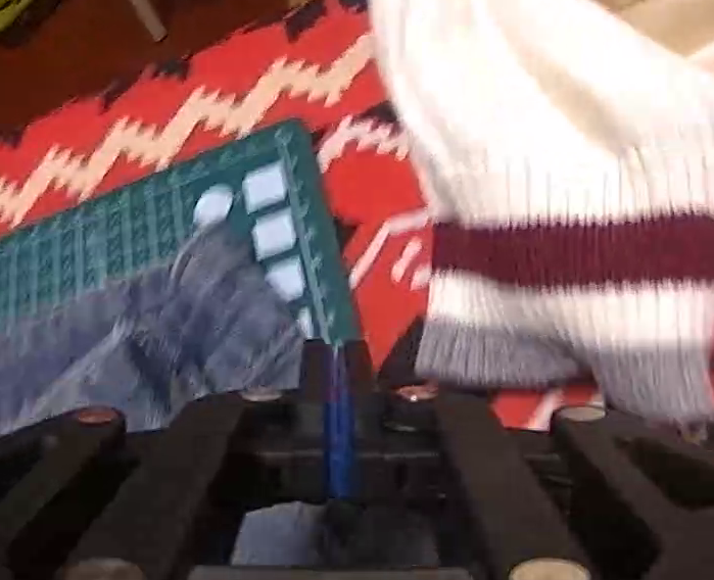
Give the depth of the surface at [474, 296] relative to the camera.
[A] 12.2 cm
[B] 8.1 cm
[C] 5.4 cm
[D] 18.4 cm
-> [D] 18.4 cm
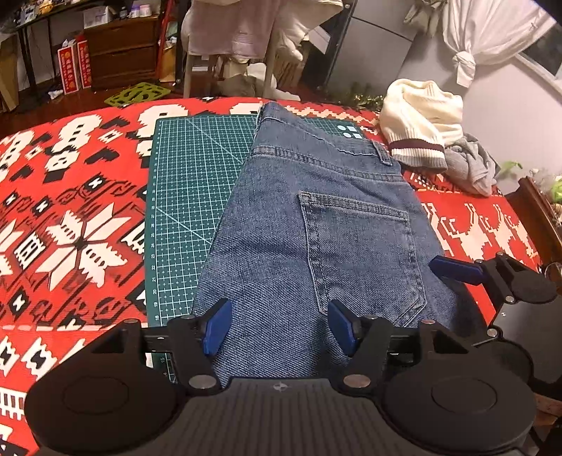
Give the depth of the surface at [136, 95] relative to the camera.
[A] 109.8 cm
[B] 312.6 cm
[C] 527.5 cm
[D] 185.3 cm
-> [A] 109.8 cm
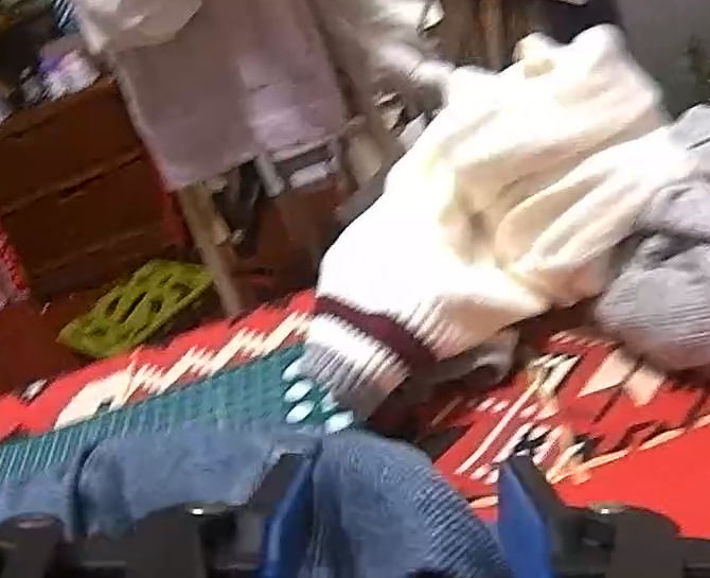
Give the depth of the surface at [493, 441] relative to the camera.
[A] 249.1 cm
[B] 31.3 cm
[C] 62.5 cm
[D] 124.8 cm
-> [B] 31.3 cm
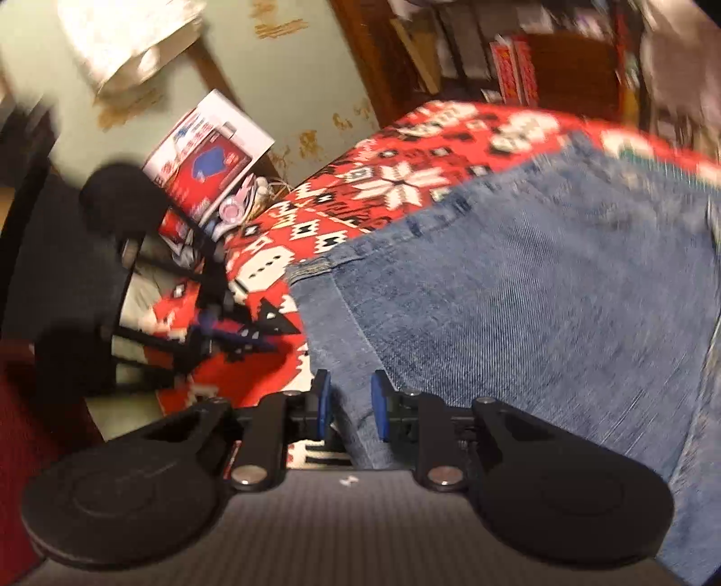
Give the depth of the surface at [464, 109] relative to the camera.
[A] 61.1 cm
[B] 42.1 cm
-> [B] 42.1 cm
